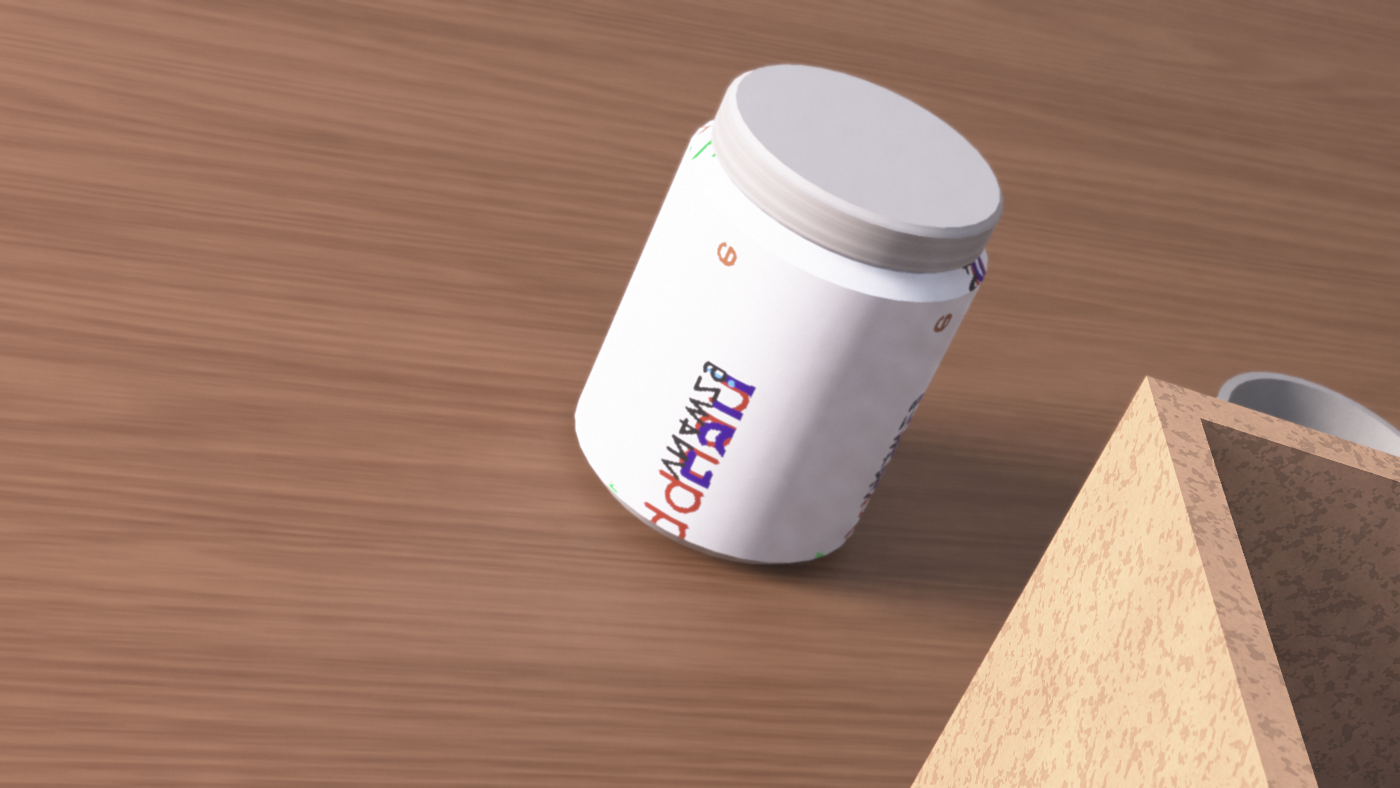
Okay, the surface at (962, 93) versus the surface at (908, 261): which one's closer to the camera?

The surface at (908, 261) is closer to the camera.

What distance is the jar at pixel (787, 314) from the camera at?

Depth: 67 centimetres.

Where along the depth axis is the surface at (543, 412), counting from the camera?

74 centimetres.

